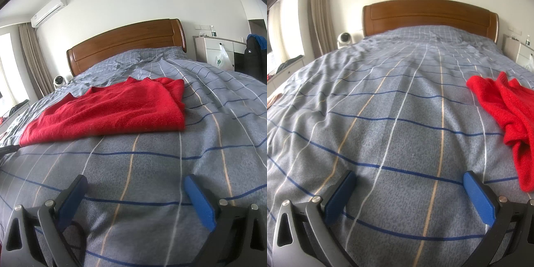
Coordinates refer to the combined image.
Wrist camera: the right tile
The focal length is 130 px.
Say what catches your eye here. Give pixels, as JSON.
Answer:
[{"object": "wooden headboard", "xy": [428, 20]}]

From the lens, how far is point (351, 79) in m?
0.233

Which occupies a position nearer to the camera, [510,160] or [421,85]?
[510,160]

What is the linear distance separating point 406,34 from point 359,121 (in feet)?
4.118

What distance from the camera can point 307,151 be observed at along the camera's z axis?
0.110 m

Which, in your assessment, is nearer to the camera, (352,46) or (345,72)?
(345,72)

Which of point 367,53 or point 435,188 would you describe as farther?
point 367,53

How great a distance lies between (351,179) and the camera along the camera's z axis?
0.086 meters

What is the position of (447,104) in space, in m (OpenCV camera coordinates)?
(0.057, -0.036, 0.146)

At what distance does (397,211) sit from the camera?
0.072 meters

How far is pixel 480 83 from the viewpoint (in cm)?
14.6

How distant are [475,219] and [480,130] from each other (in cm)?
9.0

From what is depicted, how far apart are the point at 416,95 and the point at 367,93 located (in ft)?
0.237

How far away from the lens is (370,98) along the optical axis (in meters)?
0.170

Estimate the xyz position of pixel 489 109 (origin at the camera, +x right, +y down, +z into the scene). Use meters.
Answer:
(0.109, -0.031, 0.125)

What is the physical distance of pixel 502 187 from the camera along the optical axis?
0.235 feet

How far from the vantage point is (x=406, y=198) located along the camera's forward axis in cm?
7.8

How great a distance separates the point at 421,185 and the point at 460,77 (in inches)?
8.88
